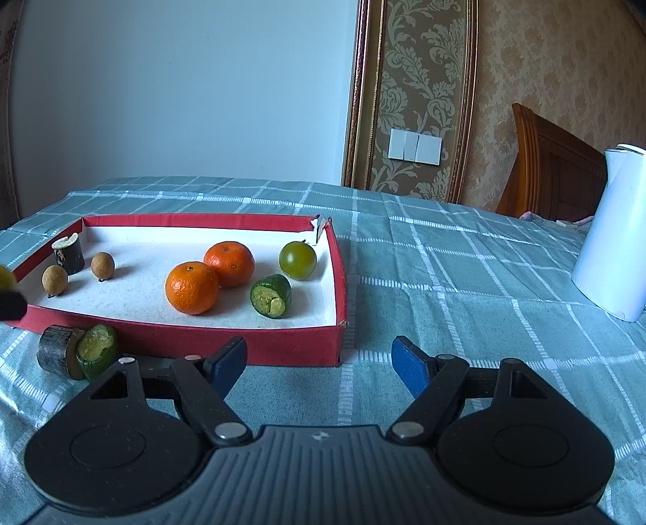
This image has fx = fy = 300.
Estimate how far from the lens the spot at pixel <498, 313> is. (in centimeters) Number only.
25.9

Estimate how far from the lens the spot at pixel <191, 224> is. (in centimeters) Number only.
32.5

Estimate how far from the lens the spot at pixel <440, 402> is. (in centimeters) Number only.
6.5

